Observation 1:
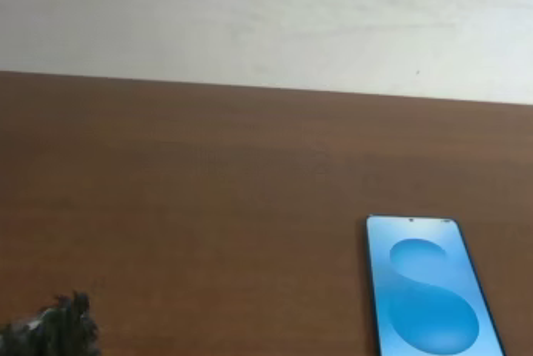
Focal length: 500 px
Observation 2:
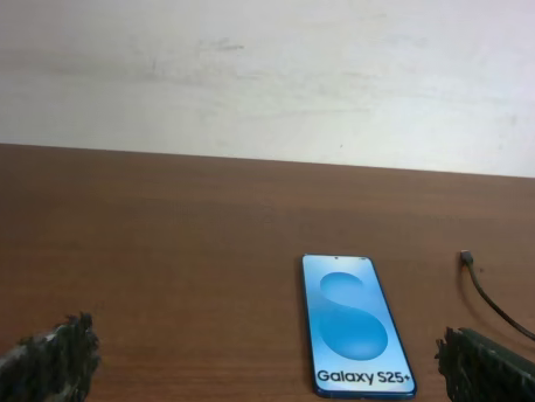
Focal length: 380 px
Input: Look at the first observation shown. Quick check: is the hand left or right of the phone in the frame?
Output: left
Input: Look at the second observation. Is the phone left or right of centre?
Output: right
